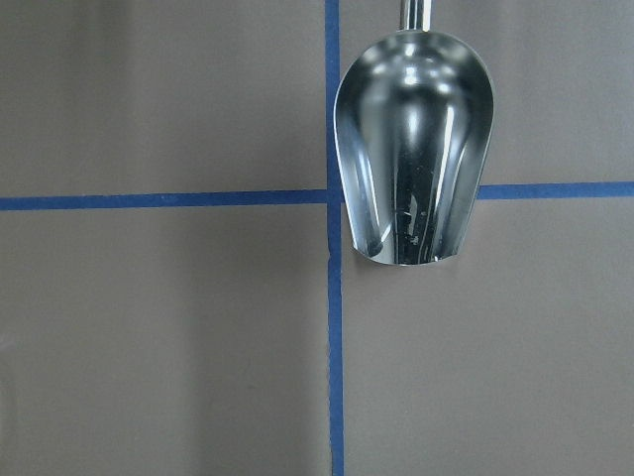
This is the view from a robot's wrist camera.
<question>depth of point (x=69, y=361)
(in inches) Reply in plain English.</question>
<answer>13.8 inches or so.</answer>
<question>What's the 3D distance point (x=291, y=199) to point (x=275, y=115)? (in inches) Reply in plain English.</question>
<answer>It comes to 2.4 inches.</answer>
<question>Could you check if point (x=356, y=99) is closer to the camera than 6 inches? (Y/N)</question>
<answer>N.</answer>
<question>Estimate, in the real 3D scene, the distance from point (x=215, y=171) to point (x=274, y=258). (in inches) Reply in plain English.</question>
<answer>Around 3.1 inches, point to point.</answer>
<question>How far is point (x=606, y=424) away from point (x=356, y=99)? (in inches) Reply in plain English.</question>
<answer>Straight line: 11.1 inches.</answer>
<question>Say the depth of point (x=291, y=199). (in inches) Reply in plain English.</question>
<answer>Close to 13.1 inches.</answer>
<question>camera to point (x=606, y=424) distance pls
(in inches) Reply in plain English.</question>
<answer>That's 12.4 inches.</answer>
